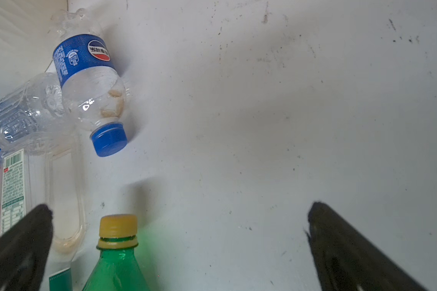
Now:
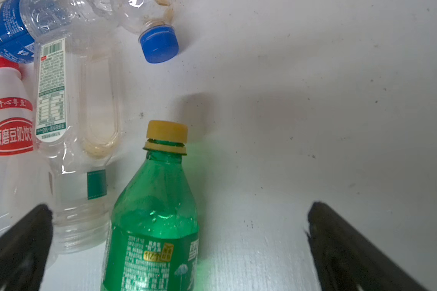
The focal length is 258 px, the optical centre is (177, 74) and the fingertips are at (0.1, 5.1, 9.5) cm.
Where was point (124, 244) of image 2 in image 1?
out of view
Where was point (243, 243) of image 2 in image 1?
out of view
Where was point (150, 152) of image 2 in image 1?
[103, 251]
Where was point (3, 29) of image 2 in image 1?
out of view
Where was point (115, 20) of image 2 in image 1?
[69, 123]
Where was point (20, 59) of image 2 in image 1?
out of view
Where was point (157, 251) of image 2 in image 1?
out of view
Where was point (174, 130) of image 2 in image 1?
[124, 225]
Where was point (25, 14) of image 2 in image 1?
out of view
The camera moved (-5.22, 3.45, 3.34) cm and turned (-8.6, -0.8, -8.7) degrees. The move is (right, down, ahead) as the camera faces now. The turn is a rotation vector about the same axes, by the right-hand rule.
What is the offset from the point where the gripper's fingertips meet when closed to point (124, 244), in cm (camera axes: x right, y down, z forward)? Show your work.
Same point in image 1: out of view, so can't triangulate
Estimated depth ≈ 15.4 cm
Right of the camera ≈ -3.2 cm
Down from the camera ≈ 9.5 cm
Offset = (right, down, depth) − fingertips = (-3.2, 9.5, 15.4) − (0.1, 5.1, 9.5) = (-3.3, 4.4, 5.9) cm
Would the fingertips close on that exact spot? no
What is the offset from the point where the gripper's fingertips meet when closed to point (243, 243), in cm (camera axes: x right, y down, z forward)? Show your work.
Same point in image 1: out of view, so can't triangulate
Estimated depth ≈ 18.5 cm
Right of the camera ≈ 4.7 cm
Down from the camera ≈ 11.4 cm
Offset = (right, down, depth) − fingertips = (4.7, 11.4, 18.5) − (0.1, 5.1, 9.5) = (4.6, 6.3, 9.0) cm
Would the fingertips close on that exact spot? no
